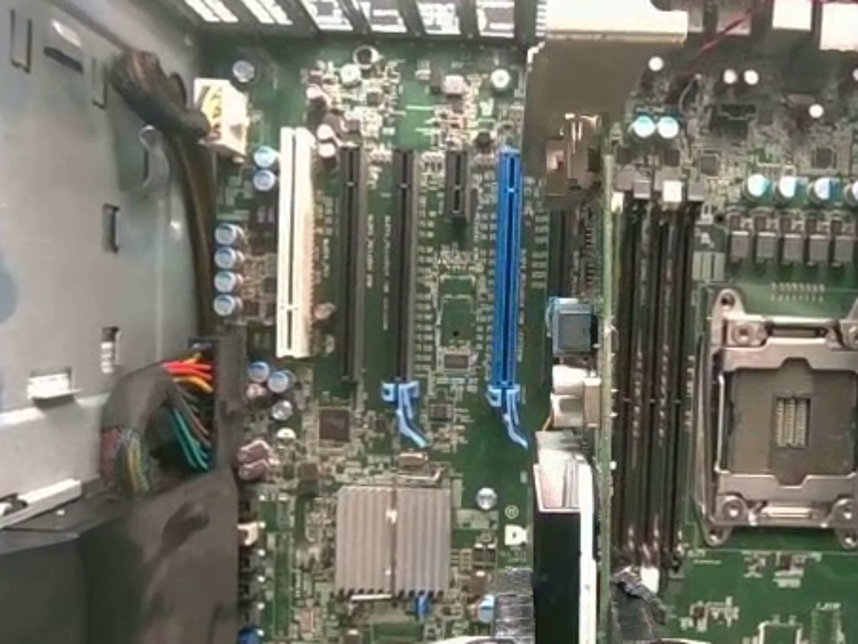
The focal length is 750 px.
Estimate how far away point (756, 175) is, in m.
0.288
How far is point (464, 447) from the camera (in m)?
0.299
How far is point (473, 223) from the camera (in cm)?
29.4
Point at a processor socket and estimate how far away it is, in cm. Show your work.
Pixel: (790, 390)
Opposite edges: (786, 527), (792, 318)
Span in the image = √((792 − 786)² + (527 − 318)²) = 209 px
True span ≈ 8.3 cm
Distance = focal length × true span / span in the image = 750 × 8.3 / 209 = 29.8 cm
